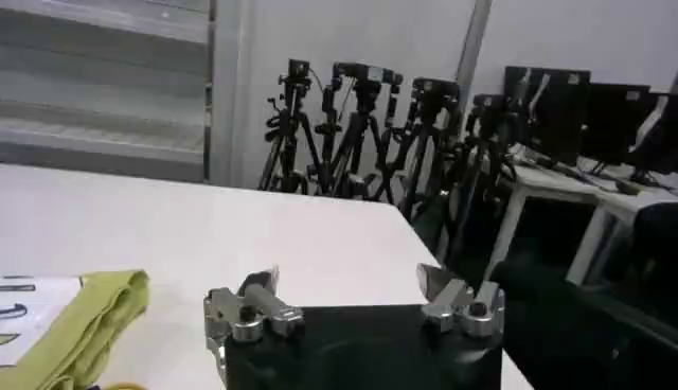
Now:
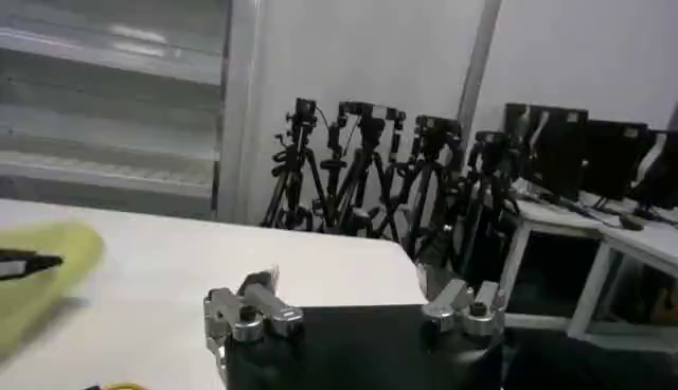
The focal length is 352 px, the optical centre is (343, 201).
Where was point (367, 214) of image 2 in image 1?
[362, 180]
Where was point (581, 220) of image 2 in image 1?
[577, 186]
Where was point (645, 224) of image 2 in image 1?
[641, 189]
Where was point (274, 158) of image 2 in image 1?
[267, 123]
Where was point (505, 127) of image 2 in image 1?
[504, 91]
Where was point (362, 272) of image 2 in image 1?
[357, 235]
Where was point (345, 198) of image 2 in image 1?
[341, 164]
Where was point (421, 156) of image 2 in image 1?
[417, 120]
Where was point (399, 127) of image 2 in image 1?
[396, 91]
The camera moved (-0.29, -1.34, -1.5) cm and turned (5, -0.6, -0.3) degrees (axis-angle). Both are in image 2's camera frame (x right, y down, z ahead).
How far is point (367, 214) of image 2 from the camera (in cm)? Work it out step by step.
Match in image 1: (362, 180)
Lens distortion: small
With the camera's turn undone = (362, 180) rotated by (-5, 0.6, 0.3) degrees = (366, 211)
Parallax in y = 211 - 214 = -3 px, too small to triangulate
Depth by eye ≈ 146.8 cm
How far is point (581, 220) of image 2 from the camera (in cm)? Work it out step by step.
Match in image 1: (577, 186)
Lens distortion: small
With the camera's turn undone = (577, 186) rotated by (-5, 0.6, 0.3) degrees = (582, 218)
Parallax in y = 218 - 220 = -2 px, too small to triangulate
Depth by eye ≈ 140.0 cm
